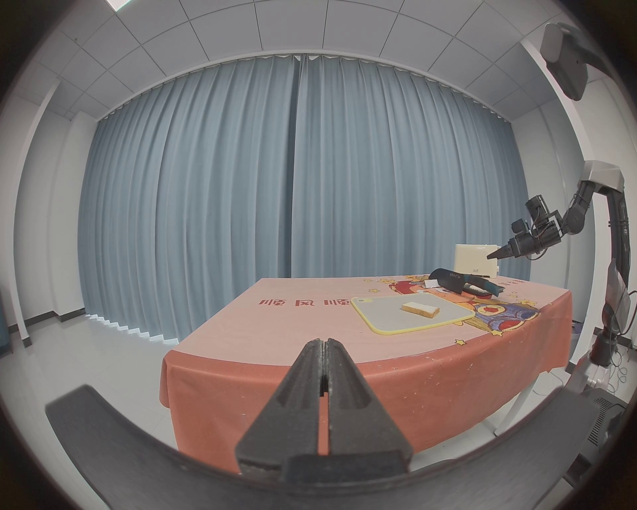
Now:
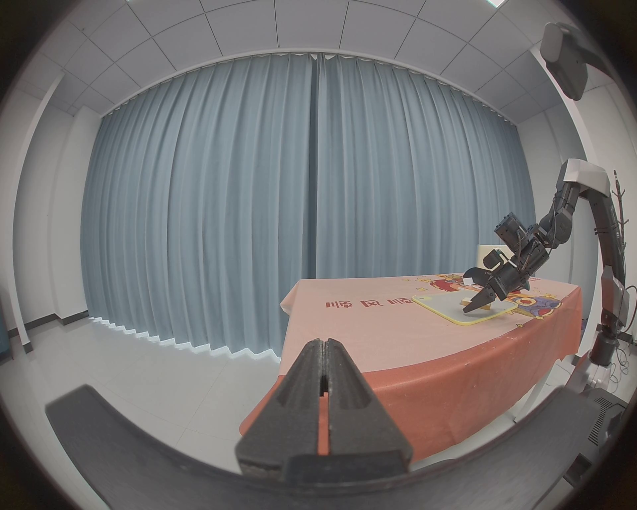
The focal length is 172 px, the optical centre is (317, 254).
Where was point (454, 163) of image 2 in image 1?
[440, 161]
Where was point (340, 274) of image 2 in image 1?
[316, 274]
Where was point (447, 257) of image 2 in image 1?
[431, 257]
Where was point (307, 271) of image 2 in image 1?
[284, 270]
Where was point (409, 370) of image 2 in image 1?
[271, 370]
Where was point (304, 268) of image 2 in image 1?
[281, 267]
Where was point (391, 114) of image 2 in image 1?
[374, 112]
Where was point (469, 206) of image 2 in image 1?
[456, 205]
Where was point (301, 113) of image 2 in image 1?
[281, 115]
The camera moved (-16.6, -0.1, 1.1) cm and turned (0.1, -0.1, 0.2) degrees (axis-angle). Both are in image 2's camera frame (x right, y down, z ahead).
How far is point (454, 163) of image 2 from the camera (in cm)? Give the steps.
Match in image 1: (440, 161)
Lens distortion: too large to triangulate
Depth by eye ≈ 121.8 cm
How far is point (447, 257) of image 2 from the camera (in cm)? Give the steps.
Match in image 1: (431, 257)
Lens distortion: too large to triangulate
Depth by eye ≈ 131.0 cm
